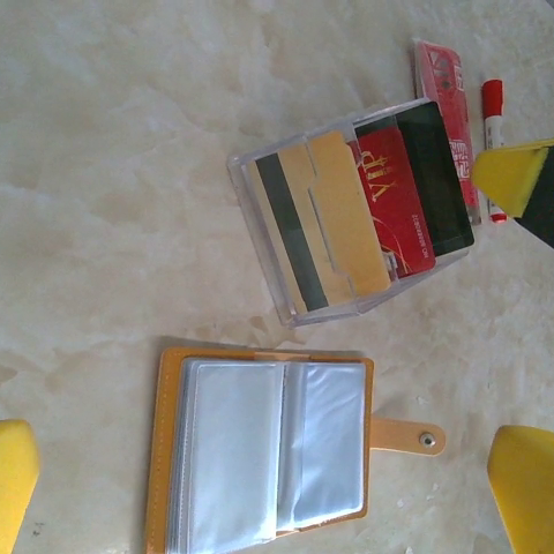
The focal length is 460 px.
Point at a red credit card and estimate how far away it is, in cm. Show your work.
Pixel: (386, 172)
Edges: (374, 132), (414, 273)
Size in the image = sqrt((414 - 374)**2 + (273 - 132)**2) = 147 px
Physical size ~ 8.6 cm
Distance = focal length * physical size / size in the image = 460 * 8.6 / 147 = 26.9 cm
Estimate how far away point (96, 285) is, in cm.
20.7
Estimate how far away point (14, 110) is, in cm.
19.0
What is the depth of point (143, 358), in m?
0.219
